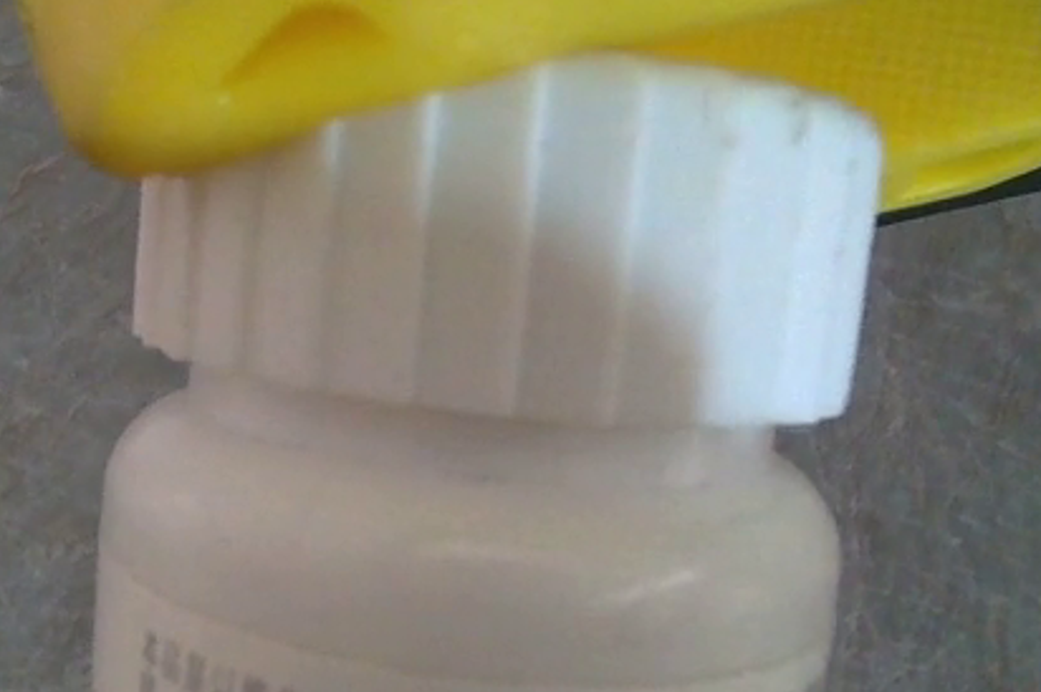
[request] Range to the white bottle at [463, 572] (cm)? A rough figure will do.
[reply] 5 centimeters
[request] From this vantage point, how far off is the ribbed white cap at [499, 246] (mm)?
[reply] 47 millimeters
